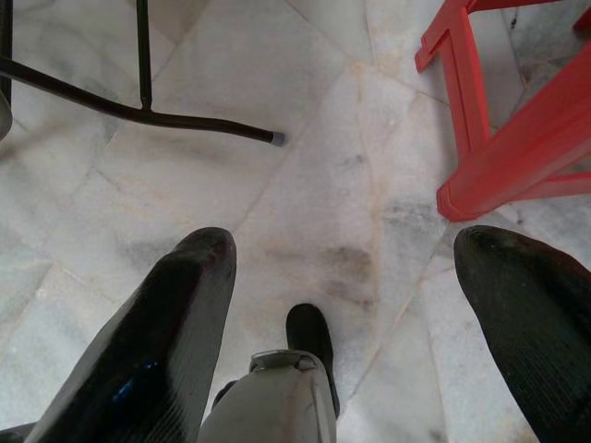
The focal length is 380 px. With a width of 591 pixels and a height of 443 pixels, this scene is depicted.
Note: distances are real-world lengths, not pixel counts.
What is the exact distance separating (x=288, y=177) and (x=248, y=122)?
13.9cm

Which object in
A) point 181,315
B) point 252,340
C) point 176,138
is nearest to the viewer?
point 181,315

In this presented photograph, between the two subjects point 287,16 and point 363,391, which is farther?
point 287,16

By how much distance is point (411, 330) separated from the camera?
0.634 m

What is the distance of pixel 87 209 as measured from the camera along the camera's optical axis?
727 mm

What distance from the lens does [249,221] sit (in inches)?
27.17

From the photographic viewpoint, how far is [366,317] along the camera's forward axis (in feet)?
2.111

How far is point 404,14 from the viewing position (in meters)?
0.743

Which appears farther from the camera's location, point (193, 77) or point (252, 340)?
point (193, 77)

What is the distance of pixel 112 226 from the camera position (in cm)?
71.5

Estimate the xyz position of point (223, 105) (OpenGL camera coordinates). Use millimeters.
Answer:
(-148, 222, -739)

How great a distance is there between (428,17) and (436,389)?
69.4 cm

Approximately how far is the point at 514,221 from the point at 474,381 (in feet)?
0.930

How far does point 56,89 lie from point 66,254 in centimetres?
34.9

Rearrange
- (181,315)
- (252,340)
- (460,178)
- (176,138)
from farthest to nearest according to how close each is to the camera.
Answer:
(176,138)
(252,340)
(460,178)
(181,315)

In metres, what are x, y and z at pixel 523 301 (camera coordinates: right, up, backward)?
(0.044, -0.016, -0.072)

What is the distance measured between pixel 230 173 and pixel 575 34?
0.702 metres

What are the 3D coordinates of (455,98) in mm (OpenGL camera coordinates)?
(247, 186, -580)

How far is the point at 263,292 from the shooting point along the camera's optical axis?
2.182 feet

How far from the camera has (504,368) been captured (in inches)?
3.13

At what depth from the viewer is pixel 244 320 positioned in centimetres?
65.9

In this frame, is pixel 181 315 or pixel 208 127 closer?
pixel 181 315

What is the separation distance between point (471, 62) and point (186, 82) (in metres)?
0.529
